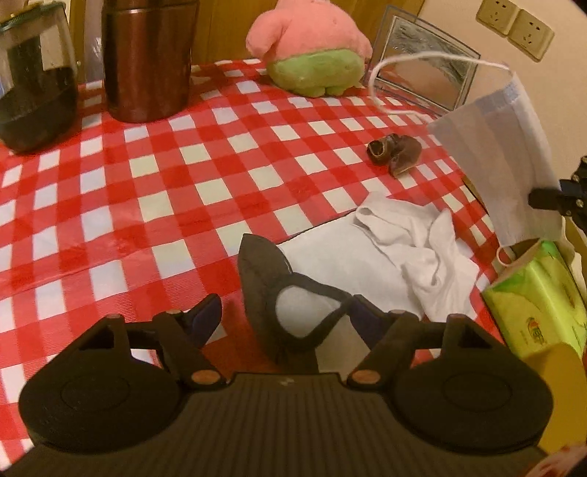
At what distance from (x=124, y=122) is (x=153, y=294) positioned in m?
0.219

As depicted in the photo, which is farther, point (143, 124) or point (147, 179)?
point (143, 124)

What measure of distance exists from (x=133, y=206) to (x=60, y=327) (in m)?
0.118

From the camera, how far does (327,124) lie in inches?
13.24

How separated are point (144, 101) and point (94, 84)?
6.67 inches

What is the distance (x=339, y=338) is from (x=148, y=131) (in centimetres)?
27.9

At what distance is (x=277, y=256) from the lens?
19.2 centimetres

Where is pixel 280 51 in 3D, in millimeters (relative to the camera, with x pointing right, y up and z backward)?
(-7, 239, -303)

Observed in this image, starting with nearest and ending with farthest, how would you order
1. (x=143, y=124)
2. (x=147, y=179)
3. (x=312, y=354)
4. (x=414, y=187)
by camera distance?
1. (x=312, y=354)
2. (x=147, y=179)
3. (x=143, y=124)
4. (x=414, y=187)

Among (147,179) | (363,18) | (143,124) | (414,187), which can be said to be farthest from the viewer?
(363,18)

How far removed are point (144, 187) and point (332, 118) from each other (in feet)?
0.847

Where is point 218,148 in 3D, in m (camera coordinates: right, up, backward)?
(-0.071, 0.087, -0.269)

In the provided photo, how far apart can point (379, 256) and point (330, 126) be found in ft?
0.668

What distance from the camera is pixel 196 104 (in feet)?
1.001

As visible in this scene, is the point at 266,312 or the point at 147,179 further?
the point at 147,179

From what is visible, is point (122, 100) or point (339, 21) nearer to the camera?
point (122, 100)

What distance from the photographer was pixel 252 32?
0.905 feet

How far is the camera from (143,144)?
0.249m

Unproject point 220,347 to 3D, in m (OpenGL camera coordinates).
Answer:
(-0.044, -0.076, -0.166)

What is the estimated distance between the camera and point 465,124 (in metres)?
0.131

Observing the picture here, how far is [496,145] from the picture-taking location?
133mm

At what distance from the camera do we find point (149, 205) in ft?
0.695

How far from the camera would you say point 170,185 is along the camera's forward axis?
229mm
